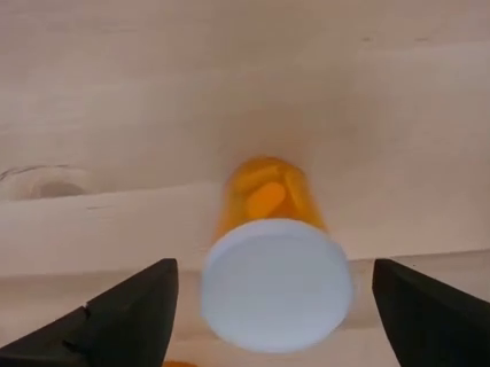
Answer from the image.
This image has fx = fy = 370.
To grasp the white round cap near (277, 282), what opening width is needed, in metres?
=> 0.043 m
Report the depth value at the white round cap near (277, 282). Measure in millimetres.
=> 106 mm
